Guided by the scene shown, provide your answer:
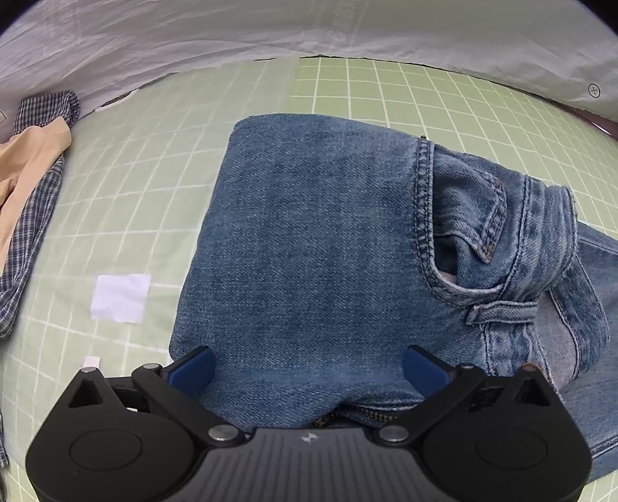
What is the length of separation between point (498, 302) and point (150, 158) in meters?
0.321

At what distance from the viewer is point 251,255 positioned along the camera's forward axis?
0.139 metres

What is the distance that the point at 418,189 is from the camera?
126mm

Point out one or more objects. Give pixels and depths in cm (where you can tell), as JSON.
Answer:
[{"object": "beige garment", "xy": [27, 158]}, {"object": "green grid mat", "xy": [115, 192], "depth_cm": 23.4}, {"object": "plaid shirt", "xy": [30, 216]}]

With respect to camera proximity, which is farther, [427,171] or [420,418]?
[427,171]

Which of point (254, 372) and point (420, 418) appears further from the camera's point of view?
point (254, 372)

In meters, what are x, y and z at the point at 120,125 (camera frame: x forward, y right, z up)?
(0.292, -0.256, 0.216)

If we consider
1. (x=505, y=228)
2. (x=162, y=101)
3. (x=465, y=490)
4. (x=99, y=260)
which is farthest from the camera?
(x=162, y=101)

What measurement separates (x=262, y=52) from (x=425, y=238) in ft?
1.300

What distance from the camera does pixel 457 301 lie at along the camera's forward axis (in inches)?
4.79

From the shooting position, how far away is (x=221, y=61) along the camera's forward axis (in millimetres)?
330

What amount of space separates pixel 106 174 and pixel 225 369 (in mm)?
272

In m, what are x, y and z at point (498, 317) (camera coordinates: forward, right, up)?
(0.120, 0.095, -0.017)

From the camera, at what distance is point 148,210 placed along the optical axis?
0.719 ft

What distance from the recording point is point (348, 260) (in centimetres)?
13.1

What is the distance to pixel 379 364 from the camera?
131 millimetres

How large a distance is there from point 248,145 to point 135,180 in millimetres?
166

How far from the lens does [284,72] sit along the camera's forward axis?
302 millimetres
